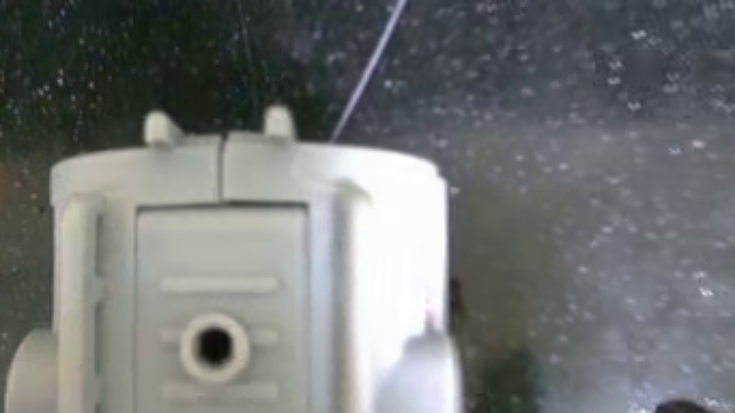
Work out how far point <22, 291> is from the camera's viewpoint.

127 mm

Depth estimate for point <175, 304>, please.

80 mm

Which has the larger distance to the camera, point <284, 399> or point <63, 80>?

point <63, 80>

Is the gap between the camera and point <16, 285> smaller than 220 mm? True or false?

true

Quick check: how far is point <284, 399> from point <175, 304>?

17 mm

